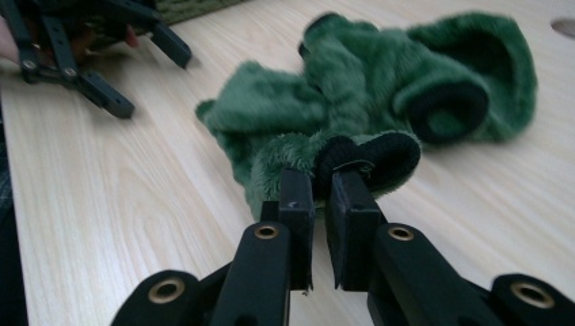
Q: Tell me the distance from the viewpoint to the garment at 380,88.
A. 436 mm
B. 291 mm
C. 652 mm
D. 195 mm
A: D
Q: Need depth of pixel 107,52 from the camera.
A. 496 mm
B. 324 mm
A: B
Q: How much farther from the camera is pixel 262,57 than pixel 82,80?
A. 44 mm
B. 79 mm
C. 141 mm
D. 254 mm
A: B
